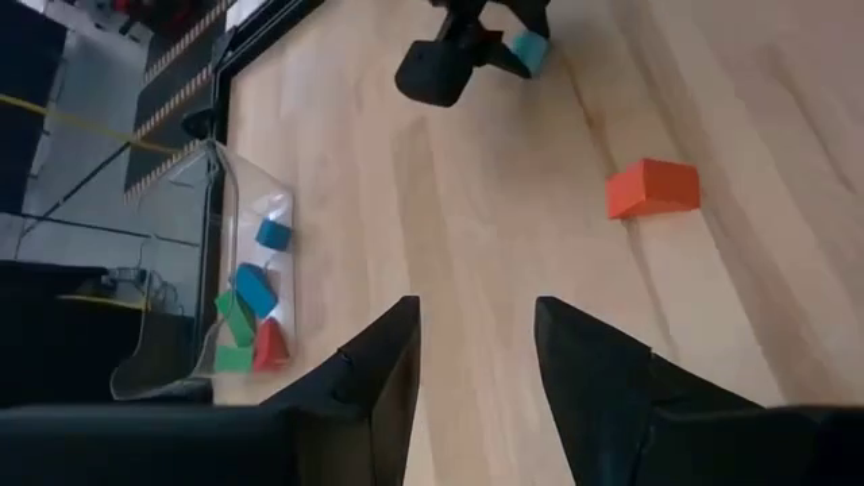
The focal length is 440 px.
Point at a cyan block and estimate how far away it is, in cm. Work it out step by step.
Pixel: (250, 278)
Endpoints: (240, 266), (271, 309)
Apparent span = sqrt((271 - 240)^2 + (309 - 266)^2) = 53 px
True span ≈ 6.3 cm
Depth = focal length * true span / apparent span = 440 * 6.3 / 53 = 52.3 cm
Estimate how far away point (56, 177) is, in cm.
355.4
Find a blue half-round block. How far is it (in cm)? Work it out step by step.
Pixel: (529, 47)
Endpoints: (513, 44), (543, 59)
Apparent span = sqrt((543 - 513)^2 + (59 - 44)^2) = 34 px
True span ≈ 2.9 cm
Depth = focal length * true span / apparent span = 440 * 2.9 / 34 = 37.5 cm
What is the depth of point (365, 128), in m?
0.49
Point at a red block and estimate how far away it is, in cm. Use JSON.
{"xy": [272, 350], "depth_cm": 45.0}
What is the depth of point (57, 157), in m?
3.58
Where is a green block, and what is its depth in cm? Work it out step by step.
Pixel: (235, 311)
Endpoints: (224, 292), (252, 341)
Apparent span = sqrt((252 - 224)^2 + (341 - 292)^2) = 56 px
True span ≈ 6.8 cm
Depth = focal length * true span / apparent span = 440 * 6.8 / 56 = 53.4 cm
